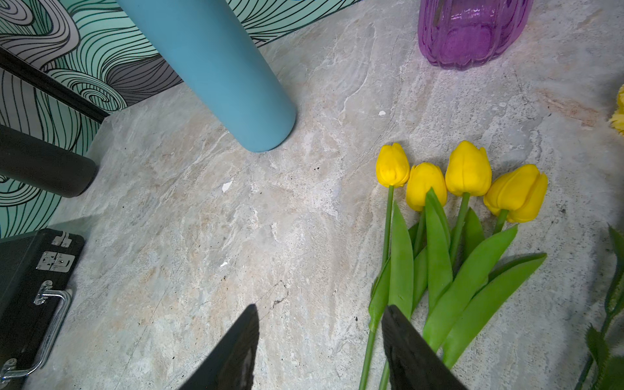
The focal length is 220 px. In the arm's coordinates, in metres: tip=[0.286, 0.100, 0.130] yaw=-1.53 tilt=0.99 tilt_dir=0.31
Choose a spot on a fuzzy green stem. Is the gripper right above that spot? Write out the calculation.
Fuzzy green stem: pixel (456, 239)
Spot straight below the gripper: (369, 316)
Offset right in the picture ≈ 0.080 m
Offset up in the picture ≈ 0.057 m
Picture right, in the arm's axes = (cos(yaw), sin(yaw)) = (cos(-1.53), sin(-1.53)) = (0.041, -0.999)
Picture up, in the arm's axes = (-sin(yaw), cos(yaw)) = (0.999, 0.041)
Move = offset right × picture right + offset up × picture up = 0.080 × (0.041, -0.999) + 0.057 × (0.999, 0.041) = (0.060, -0.078) m
New position = tip + move = (0.286, 0.100) + (0.060, -0.078) = (0.346, 0.022) m
Distance to move = √(0.060² + (-0.078)²) = 0.098 m
Lined up (within 0.02 m)? 0.098 ≥ 0.02, so no
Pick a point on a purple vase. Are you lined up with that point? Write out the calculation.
Purple vase: pixel (466, 30)
Spot straight below the gripper: (369, 316)
Offset right in the picture ≈ 0.133 m
Offset up in the picture ≈ 0.250 m
Picture right, in the arm's axes = (cos(yaw), sin(yaw)) = (cos(-1.53), sin(-1.53)) = (0.041, -0.999)
Picture up, in the arm's axes = (-sin(yaw), cos(yaw)) = (0.999, 0.041)
Move = offset right × picture right + offset up × picture up = 0.133 × (0.041, -0.999) + 0.250 × (0.999, 0.041) = (0.255, -0.123) m
New position = tip + move = (0.286, 0.100) + (0.255, -0.123) = (0.541, -0.023) m
Distance to move = √(0.255² + (-0.123)²) = 0.283 m
Lined up (within 0.02 m)? 0.283 ≥ 0.02, so no
